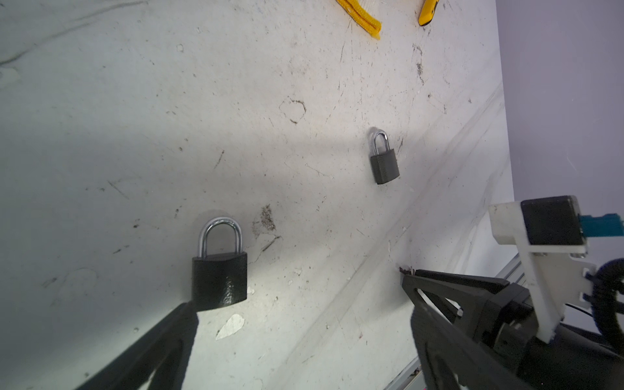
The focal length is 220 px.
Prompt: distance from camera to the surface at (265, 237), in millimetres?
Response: That's 161 millimetres.

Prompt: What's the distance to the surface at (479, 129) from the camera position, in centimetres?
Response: 40 centimetres, roughly.

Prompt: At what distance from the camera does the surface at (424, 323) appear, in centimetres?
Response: Its depth is about 9 centimetres.

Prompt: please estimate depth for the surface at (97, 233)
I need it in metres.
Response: I'd say 0.11 metres.

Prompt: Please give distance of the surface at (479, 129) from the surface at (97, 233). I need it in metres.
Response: About 0.52 metres, straight-line.

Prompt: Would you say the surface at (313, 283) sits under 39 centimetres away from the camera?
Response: Yes.

